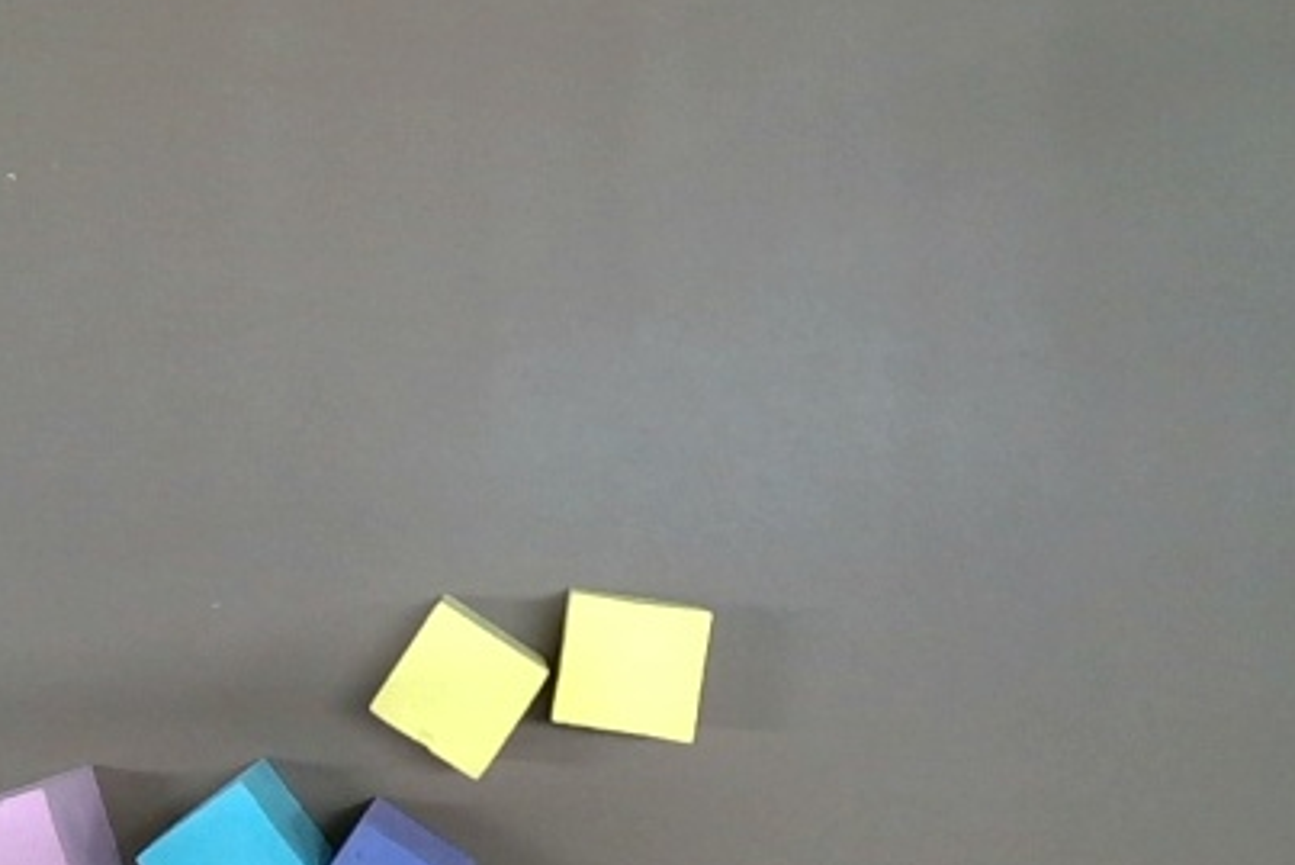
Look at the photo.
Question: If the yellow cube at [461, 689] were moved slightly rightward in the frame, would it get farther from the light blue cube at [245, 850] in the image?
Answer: Yes

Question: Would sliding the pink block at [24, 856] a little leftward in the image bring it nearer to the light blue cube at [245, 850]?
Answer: No

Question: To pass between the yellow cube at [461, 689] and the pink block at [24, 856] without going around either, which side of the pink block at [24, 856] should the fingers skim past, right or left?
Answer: Right

